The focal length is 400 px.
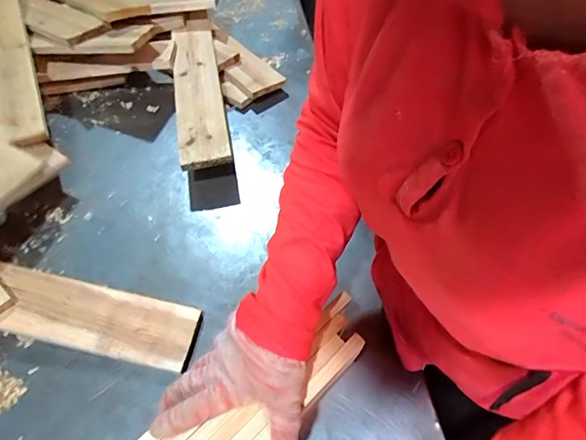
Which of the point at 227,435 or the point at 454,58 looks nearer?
the point at 454,58

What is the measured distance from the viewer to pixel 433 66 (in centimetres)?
21.1

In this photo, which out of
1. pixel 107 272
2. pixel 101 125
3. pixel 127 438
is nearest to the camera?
pixel 127 438

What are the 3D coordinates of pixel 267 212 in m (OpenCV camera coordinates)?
(-0.038, -0.011, 0.605)

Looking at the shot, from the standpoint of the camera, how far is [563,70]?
0.492 ft

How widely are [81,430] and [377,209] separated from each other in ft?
1.38

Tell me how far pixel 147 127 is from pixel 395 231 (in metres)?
0.62

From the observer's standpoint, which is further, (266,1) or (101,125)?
(266,1)

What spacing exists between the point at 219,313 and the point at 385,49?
39.6 centimetres

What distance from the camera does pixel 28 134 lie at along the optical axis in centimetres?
61.9

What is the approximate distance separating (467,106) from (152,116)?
0.67 m

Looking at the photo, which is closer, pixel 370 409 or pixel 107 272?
pixel 370 409

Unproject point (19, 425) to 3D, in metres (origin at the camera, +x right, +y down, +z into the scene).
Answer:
(-0.308, 0.231, 0.459)

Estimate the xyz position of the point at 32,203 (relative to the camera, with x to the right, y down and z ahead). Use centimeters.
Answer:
(-40.7, -2.6, 63.7)

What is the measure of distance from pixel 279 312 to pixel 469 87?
0.820 ft

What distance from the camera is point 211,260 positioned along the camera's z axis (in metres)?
0.57

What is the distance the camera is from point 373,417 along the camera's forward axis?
1.481 ft

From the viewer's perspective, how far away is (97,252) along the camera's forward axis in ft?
1.91

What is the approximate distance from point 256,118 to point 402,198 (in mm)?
549

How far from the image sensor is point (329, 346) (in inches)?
16.51

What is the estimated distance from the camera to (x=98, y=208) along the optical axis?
24.90 inches

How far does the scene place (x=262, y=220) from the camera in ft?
1.97

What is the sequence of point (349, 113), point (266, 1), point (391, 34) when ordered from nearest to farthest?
point (391, 34), point (349, 113), point (266, 1)
